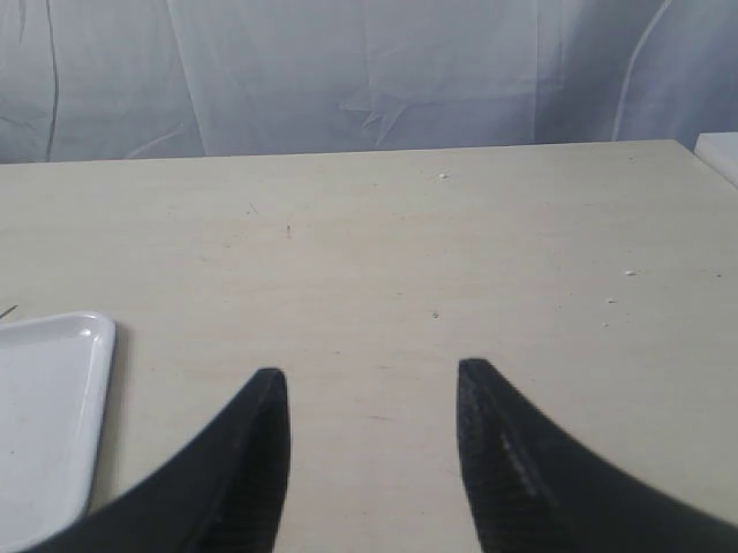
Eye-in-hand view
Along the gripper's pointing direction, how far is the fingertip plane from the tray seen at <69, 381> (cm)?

22.3

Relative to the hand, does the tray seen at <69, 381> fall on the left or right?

left

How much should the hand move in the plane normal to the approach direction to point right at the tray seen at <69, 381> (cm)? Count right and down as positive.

[-19.4, 13.7]

